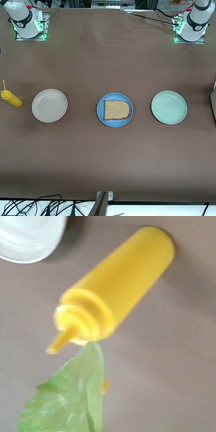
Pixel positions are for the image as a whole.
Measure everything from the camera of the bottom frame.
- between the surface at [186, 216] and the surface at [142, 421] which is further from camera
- the surface at [142, 421]
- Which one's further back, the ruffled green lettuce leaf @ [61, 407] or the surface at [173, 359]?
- the surface at [173, 359]
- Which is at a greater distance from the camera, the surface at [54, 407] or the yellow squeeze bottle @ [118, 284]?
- the yellow squeeze bottle @ [118, 284]
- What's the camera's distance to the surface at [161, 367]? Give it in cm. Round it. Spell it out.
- forty-five centimetres
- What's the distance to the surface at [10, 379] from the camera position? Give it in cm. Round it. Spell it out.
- seventy centimetres
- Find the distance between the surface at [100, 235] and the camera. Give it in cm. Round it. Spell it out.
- thirty-eight centimetres
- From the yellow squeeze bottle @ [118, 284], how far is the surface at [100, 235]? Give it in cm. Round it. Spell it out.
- thirteen centimetres
